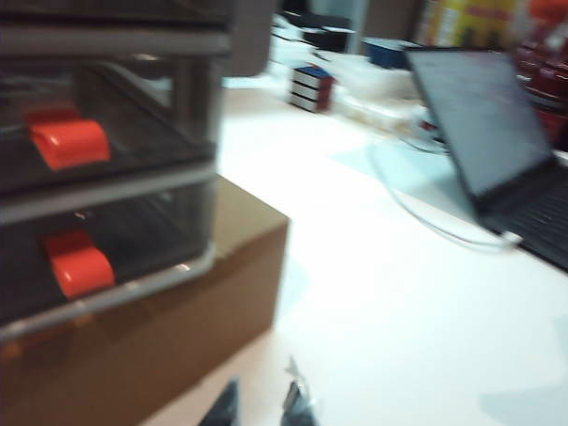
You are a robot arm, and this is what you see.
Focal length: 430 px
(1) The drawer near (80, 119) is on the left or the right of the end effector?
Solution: Left, judging by the image.
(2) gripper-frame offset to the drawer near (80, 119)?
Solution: You'd move 6.6 cm to the left, 4.2 cm up and 7.5 cm forward.
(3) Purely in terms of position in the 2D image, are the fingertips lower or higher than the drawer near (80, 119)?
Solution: In the 2D image, the fingertips appear lower than the drawer near (80, 119).
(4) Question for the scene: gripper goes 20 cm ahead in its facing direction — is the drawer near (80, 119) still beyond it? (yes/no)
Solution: No.
